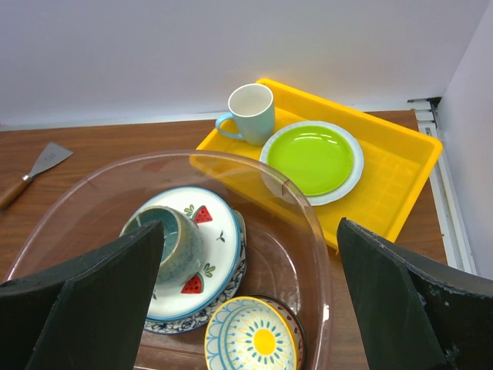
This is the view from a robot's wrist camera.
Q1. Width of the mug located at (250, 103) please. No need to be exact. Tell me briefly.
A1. Best guess: 9cm.

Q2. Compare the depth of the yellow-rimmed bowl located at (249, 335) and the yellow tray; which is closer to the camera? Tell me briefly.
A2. It's the yellow-rimmed bowl.

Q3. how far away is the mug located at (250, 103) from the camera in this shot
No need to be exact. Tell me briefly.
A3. Depth: 56cm.

